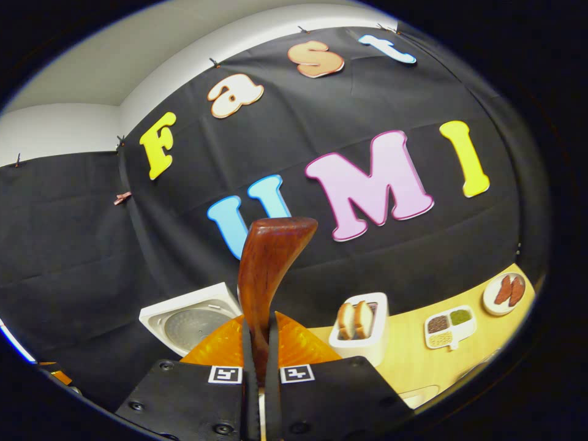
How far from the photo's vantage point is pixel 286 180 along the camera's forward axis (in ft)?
2.161

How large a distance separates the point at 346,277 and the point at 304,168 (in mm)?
450

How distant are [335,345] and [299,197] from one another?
1.678 feet

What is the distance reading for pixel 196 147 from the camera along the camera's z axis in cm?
70.7

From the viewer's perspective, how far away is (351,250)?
2.080ft

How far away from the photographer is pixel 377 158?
554 millimetres

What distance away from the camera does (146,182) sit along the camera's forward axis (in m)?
0.741

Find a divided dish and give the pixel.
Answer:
(450, 327)

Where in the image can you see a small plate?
(505,291)

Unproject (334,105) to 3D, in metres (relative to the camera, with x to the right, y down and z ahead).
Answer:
(0.160, -0.444, 0.555)

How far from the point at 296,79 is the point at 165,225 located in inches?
35.86

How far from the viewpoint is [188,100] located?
68.7 centimetres

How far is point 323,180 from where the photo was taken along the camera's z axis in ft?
2.036

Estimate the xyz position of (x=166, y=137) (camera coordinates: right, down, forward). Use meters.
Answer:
(-0.584, -0.463, 0.709)

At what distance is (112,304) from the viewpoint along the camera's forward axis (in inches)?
24.38

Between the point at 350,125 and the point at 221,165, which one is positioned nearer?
the point at 350,125

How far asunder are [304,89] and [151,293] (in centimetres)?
130.7

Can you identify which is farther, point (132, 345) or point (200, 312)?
point (132, 345)
